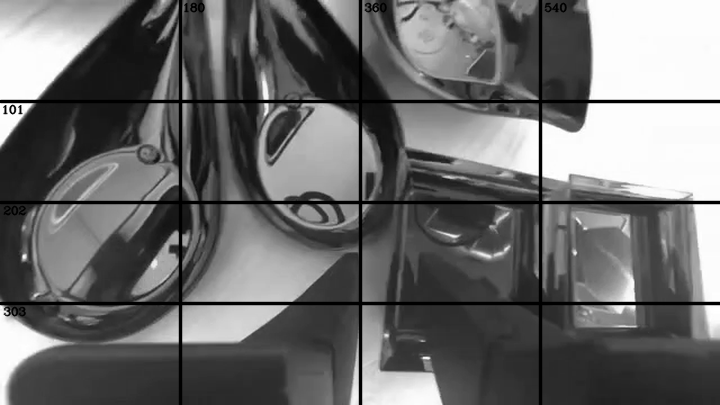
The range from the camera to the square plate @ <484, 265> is 12 centimetres.
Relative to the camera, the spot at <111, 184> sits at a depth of 9 centimetres.
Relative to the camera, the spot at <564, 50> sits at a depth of 12 centimetres.
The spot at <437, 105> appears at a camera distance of 13 centimetres.
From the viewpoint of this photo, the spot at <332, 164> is 11 centimetres away.
